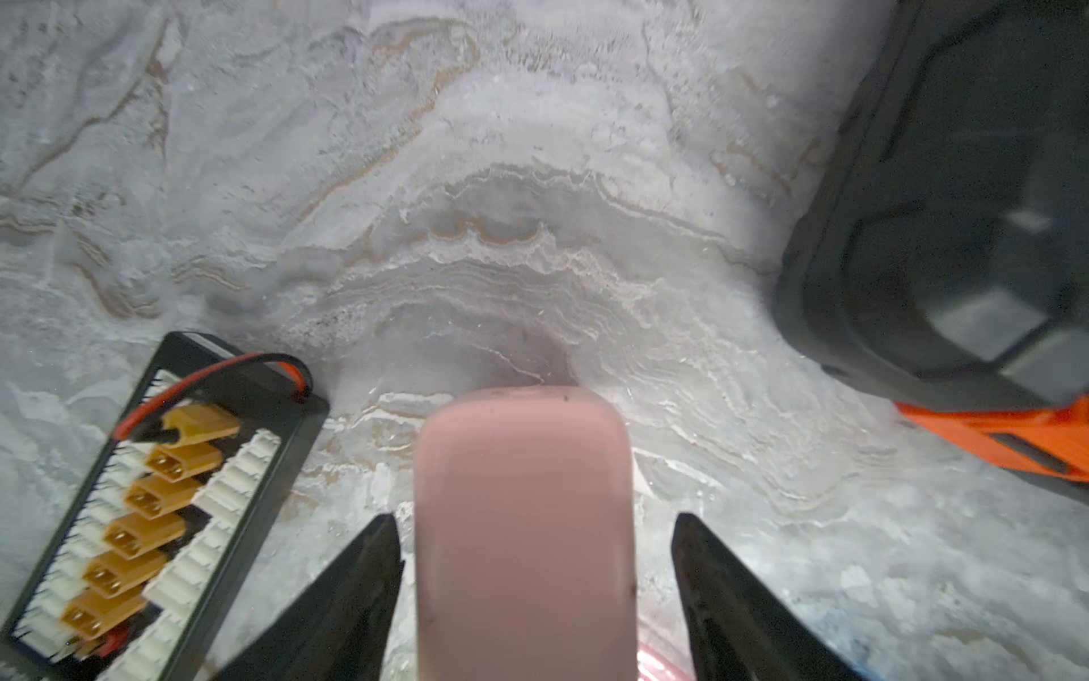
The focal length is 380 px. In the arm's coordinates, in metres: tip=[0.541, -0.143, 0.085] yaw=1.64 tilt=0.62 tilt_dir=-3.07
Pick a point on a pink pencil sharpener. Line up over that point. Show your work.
Pink pencil sharpener: at (525, 531)
Where the gripper would land: (537, 537)
Offset right in the image ≈ -0.003 m
Offset up in the image ≈ 0.005 m
Image right, in the arm's axes = (cos(yaw), sin(yaw)) = (cos(1.64), sin(1.64)) = (-0.069, 0.998)
Image up, in the arm's axes = (-sin(yaw), cos(yaw)) = (-0.998, -0.069)
Move = offset right × image right + offset up × image up = -0.003 × (-0.069, 0.998) + 0.005 × (-0.998, -0.069) = (-0.005, -0.003) m
Goal = tip + move = (0.541, -0.143) + (-0.005, -0.003) = (0.536, -0.146) m
Distance to move = √((-0.005)² + (-0.003)²) = 0.006 m
Lined up to begin with (within 0.02 m)? 0.006 < 0.02, so yes
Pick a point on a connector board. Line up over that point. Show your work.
Connector board: at (148, 518)
Where the gripper would land: (537, 537)
Offset right in the image ≈ -0.146 m
Offset up in the image ≈ -0.010 m, ignoring height (the point only appears above the landing spot because of the viewpoint)
Image right, in the arm's axes = (cos(yaw), sin(yaw)) = (cos(1.64), sin(1.64)) = (-0.069, 0.998)
Image up, in the arm's axes = (-sin(yaw), cos(yaw)) = (-0.998, -0.069)
Move = offset right × image right + offset up × image up = -0.146 × (-0.069, 0.998) + (-0.010) × (-0.998, -0.069) = (0.020, -0.145) m
Goal = tip + move = (0.541, -0.143) + (0.020, -0.145) = (0.561, -0.288) m
Distance to move = √(0.020² + (-0.145)²) = 0.146 m
Lined up to begin with (within 0.02 m)? 0.146 ≥ 0.02, so no
